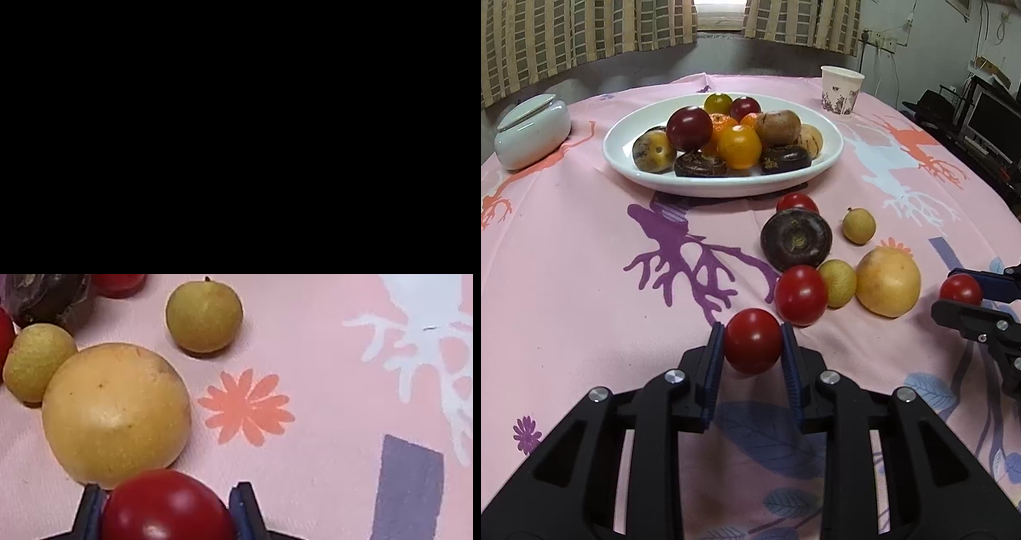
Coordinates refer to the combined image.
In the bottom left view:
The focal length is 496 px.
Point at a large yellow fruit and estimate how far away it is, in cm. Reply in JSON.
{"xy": [116, 412], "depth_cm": 13.6}
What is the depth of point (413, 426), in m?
0.161
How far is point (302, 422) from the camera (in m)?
0.165
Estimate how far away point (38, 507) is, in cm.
14.8
